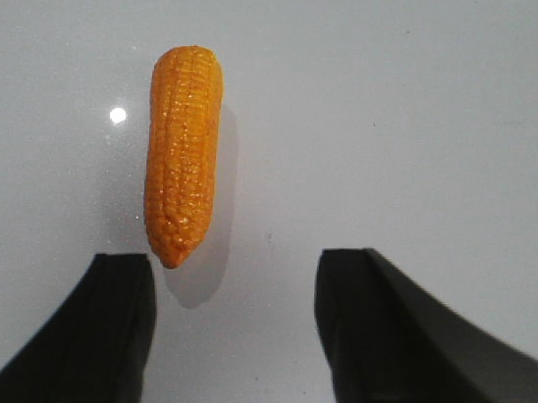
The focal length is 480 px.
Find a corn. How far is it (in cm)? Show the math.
Pixel: (186, 91)
Opposite edges: (171, 268), (190, 46)
Size in pixels = √((190 − 171)² + (268 − 46)²) = 223 px
Physical size ≈ 13.3 cm
Distance from the camera = focal length × physical size ÷ size in pixels = 480 × 13.3 ÷ 223 = 28.6 cm
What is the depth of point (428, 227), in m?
0.291
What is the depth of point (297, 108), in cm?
32.7
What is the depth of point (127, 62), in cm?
34.3
